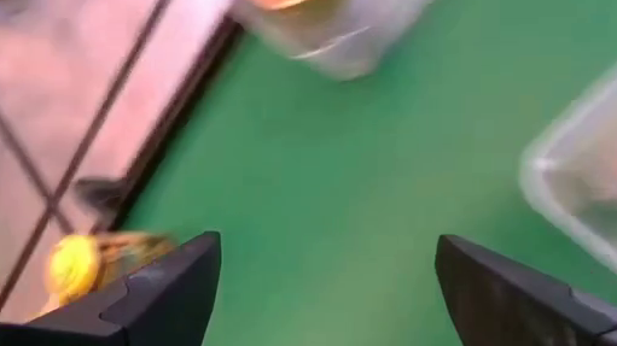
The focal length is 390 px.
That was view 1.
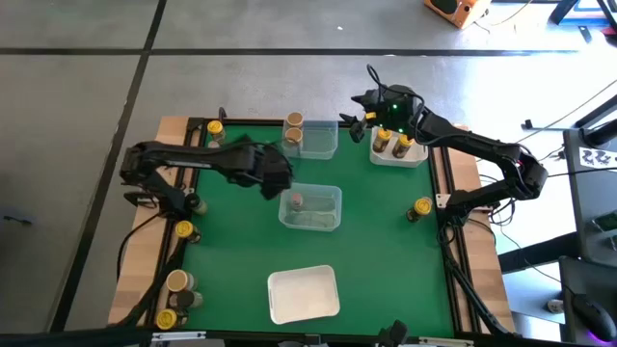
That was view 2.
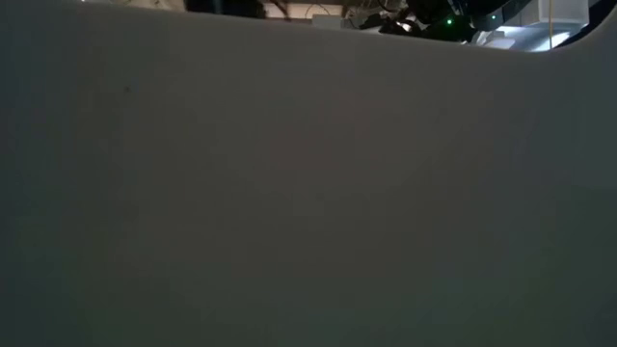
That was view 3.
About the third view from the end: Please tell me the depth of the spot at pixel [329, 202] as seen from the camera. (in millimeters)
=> 322 millimetres
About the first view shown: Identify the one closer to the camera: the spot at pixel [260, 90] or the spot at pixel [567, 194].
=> The spot at pixel [567, 194]
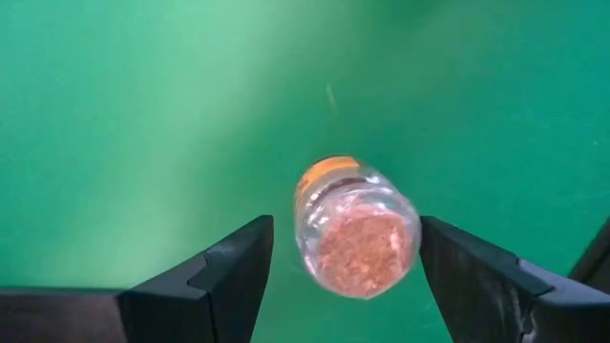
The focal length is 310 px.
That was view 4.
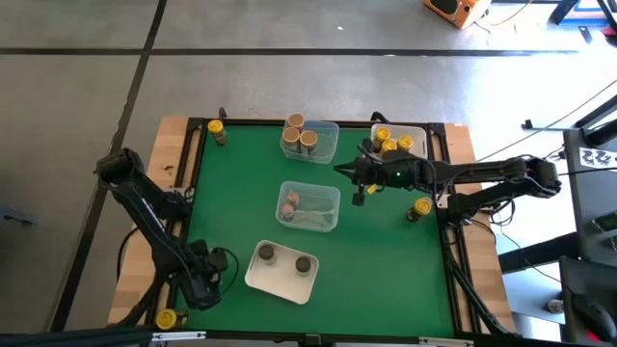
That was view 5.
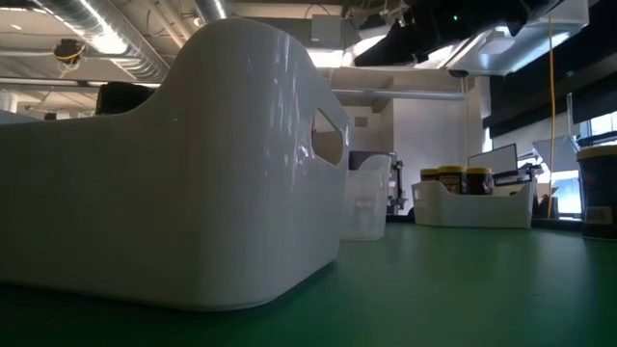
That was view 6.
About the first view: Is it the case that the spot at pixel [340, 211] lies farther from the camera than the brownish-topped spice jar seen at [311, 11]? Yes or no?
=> Yes
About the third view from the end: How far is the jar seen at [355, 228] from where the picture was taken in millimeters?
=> 87 millimetres
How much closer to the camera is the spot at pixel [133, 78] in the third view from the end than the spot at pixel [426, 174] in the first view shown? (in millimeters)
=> 160 millimetres
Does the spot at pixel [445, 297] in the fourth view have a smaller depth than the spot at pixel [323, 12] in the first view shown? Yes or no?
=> Yes
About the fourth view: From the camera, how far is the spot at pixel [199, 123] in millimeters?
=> 137 millimetres
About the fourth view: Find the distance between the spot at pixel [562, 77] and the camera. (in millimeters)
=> 141 millimetres
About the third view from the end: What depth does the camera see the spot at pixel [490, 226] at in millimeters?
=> 158 millimetres
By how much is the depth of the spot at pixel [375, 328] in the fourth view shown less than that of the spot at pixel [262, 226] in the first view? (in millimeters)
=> 177 millimetres
